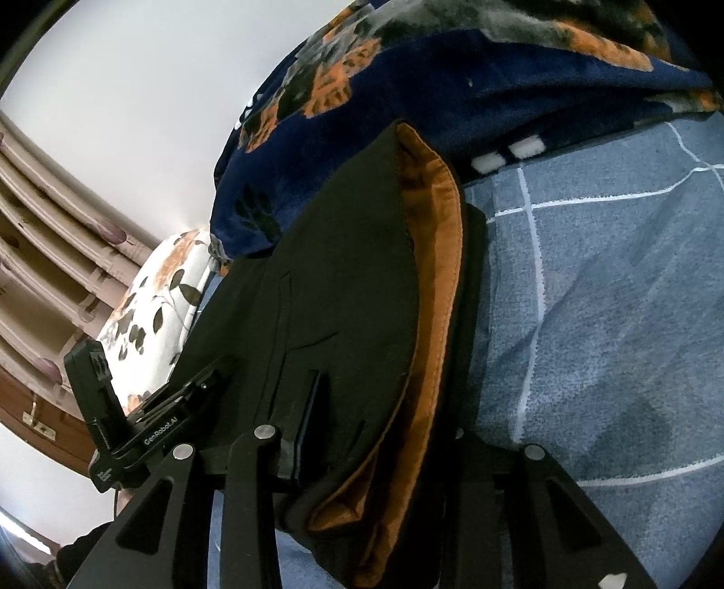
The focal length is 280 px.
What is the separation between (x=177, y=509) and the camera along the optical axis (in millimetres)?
44

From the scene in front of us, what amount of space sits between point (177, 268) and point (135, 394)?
0.33 metres

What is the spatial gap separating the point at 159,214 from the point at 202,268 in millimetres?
468

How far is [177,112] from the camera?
1.312 feet

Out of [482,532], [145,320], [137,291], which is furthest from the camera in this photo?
[137,291]

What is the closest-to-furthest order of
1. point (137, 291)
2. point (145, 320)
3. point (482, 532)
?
point (482, 532), point (145, 320), point (137, 291)

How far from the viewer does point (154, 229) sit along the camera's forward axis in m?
0.84

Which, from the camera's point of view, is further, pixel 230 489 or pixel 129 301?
pixel 129 301

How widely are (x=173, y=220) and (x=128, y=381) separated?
1.870ft

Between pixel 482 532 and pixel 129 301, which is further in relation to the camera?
pixel 129 301

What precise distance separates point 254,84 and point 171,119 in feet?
0.85

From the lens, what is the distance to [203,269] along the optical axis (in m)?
0.55

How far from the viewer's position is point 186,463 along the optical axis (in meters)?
0.06

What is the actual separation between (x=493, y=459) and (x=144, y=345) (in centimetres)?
69.8

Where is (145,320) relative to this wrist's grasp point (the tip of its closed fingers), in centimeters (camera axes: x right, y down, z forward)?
(-52.9, -0.6, 40.2)

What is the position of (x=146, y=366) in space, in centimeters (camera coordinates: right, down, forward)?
(-48.1, 13.1, 47.9)

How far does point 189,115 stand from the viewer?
410 millimetres

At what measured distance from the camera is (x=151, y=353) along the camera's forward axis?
19.19 inches

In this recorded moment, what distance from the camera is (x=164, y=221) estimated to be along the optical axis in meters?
0.78

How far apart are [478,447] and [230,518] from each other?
0.08 m

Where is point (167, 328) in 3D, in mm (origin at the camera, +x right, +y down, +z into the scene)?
(-423, 45, 501)

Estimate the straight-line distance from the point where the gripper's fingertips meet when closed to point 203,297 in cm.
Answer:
53.9

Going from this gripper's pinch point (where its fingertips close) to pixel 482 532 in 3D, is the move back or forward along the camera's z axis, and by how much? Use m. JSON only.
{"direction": "back", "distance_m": 0.086}

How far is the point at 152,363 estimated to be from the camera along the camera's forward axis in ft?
1.57

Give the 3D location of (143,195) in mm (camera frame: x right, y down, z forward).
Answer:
(-731, -379, 664)
